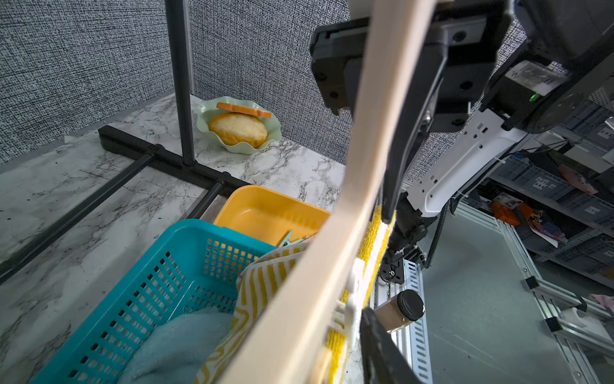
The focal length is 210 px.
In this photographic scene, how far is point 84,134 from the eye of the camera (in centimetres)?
46.9

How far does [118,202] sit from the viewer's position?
1.290ft

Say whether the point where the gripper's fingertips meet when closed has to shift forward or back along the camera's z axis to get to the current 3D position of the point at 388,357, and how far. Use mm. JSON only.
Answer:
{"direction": "back", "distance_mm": 31}

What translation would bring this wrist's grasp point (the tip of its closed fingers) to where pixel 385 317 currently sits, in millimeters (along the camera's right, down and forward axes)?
(124, 146, 275)

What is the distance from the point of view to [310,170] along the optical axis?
0.640 metres

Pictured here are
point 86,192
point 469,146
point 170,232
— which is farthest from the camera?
point 86,192

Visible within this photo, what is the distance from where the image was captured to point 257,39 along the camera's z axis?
612 mm

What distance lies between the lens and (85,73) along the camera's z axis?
454 mm

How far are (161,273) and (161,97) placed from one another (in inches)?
21.46

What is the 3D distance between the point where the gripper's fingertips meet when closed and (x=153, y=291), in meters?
0.279

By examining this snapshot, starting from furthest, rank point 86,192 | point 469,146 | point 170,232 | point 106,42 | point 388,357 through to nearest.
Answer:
1. point 106,42
2. point 86,192
3. point 469,146
4. point 170,232
5. point 388,357

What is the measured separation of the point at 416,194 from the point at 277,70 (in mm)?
523

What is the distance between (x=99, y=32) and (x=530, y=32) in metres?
0.746

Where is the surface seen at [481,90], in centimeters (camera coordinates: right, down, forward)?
(10.0, -5.9, 12.8)

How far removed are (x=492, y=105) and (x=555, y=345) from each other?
0.603 m

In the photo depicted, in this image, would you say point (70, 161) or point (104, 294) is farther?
point (70, 161)

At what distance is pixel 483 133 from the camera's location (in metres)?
0.330

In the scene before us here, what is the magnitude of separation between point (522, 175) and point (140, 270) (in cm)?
223.4

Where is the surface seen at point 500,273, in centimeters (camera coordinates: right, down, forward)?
(54.6, 21.2, 62.8)

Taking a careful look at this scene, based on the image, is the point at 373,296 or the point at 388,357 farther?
the point at 373,296

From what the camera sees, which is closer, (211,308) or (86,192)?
(211,308)

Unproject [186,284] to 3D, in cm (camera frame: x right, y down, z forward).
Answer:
(-20.0, 13.1, 33.6)

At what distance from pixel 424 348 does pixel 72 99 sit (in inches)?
33.49

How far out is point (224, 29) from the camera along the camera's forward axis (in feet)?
2.007

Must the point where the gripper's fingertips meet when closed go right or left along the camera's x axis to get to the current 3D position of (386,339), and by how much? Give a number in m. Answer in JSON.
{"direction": "right", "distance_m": 0.024}

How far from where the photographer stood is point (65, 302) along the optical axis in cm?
28.6

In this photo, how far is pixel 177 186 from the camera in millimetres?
454
